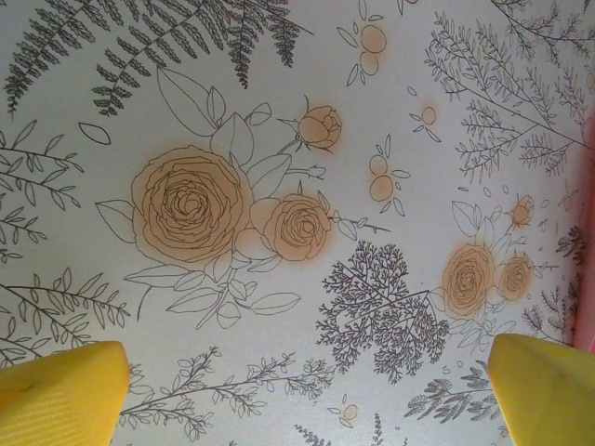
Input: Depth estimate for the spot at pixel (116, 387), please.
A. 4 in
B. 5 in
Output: A.
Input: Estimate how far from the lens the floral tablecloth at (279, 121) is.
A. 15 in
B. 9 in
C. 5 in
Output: C.
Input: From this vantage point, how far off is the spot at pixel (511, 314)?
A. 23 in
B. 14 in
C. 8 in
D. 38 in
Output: C.
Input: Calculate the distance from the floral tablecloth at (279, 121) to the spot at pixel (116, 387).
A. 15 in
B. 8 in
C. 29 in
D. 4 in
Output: D.
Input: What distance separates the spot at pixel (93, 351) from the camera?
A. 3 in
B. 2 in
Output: A.
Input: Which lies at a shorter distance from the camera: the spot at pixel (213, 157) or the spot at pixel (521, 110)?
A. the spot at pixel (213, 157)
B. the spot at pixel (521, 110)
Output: A.
